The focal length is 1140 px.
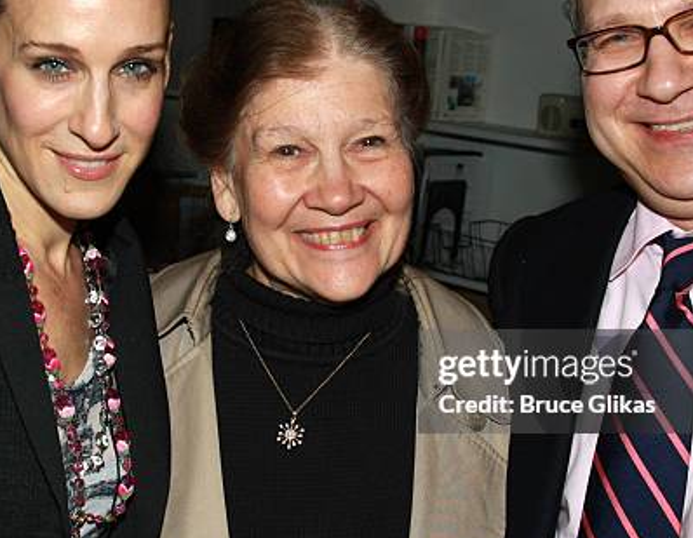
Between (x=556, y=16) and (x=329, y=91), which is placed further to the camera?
(x=556, y=16)

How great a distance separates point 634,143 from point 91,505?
3.32 feet

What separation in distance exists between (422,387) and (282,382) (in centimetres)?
25

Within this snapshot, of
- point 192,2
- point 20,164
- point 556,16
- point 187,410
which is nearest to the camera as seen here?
point 20,164

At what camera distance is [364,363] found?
6.72 ft

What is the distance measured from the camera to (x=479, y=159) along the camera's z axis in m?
4.28

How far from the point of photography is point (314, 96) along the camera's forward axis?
1.93m

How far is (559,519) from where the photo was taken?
1819 millimetres

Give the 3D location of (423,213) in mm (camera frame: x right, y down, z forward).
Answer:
(282, -203, 4140)

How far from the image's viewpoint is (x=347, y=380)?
6.66 ft

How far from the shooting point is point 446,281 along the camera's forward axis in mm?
4089

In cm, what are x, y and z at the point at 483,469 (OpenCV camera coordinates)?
(24, 35, 199)

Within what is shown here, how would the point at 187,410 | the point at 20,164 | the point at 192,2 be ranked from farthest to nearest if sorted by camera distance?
the point at 192,2
the point at 187,410
the point at 20,164

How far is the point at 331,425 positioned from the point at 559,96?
2.22m

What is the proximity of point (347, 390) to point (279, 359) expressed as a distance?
0.44 feet

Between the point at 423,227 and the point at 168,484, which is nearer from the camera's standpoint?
the point at 168,484

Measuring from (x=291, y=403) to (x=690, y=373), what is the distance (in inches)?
26.9

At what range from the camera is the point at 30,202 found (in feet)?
5.75

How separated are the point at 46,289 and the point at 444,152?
260 cm

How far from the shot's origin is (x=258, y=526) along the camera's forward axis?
1.90 meters

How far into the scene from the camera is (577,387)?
6.15 feet

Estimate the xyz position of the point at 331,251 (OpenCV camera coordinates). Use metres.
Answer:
(-0.03, -0.03, 1.96)

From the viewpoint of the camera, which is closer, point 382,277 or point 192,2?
point 382,277
